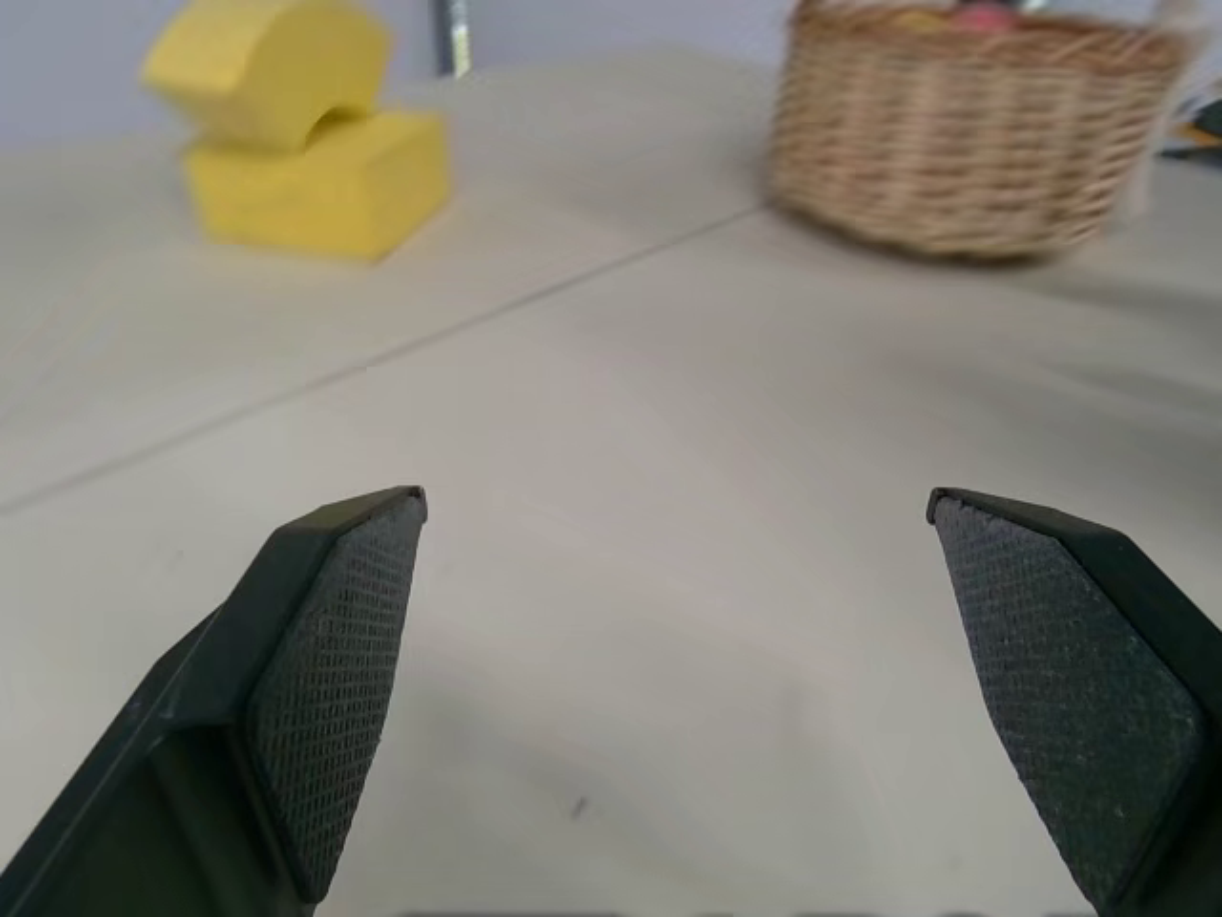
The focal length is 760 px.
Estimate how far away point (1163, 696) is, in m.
0.061
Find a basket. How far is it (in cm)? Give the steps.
Position in the image: (974, 146)
Edges: (772, 131), (1169, 131)
Span in pixels = 1169 - 772 = 397 px
Physical span ~ 19.6 cm
Depth = focal length * physical span / span in pixels = 760 * 19.6 / 397 = 37.5 cm
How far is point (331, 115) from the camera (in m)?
0.398
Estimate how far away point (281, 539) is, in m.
0.077
